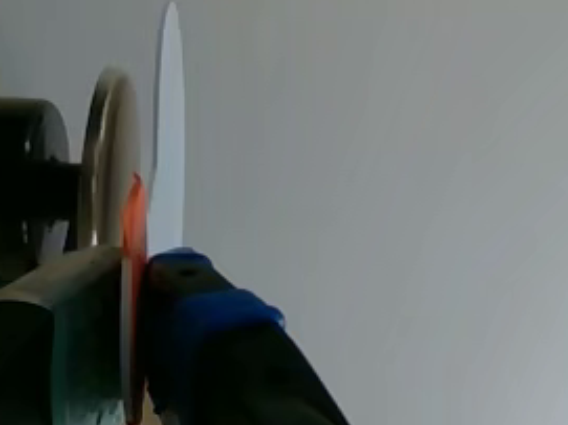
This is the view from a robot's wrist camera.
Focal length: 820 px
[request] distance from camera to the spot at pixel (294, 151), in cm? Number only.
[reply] 94.1
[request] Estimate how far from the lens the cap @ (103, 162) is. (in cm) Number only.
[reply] 15.0
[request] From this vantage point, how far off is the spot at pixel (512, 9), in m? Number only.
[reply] 0.893
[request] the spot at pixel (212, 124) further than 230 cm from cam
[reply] No
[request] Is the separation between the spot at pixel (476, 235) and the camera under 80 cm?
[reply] No
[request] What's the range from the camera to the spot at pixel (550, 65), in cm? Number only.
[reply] 92.7
